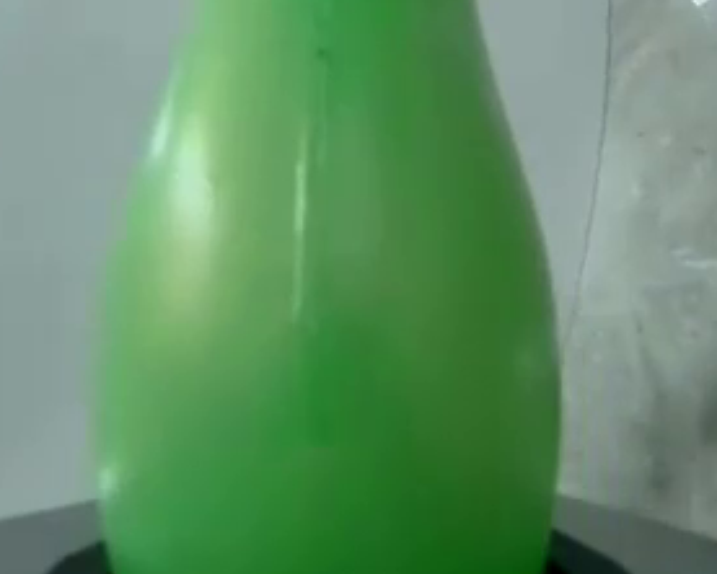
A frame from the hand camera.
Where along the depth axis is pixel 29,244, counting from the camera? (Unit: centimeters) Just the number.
40.1

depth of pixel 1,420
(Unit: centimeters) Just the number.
43.9

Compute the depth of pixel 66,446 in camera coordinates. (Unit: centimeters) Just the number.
46.8

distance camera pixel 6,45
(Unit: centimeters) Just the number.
31.8

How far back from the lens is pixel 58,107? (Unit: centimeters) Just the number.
37.3

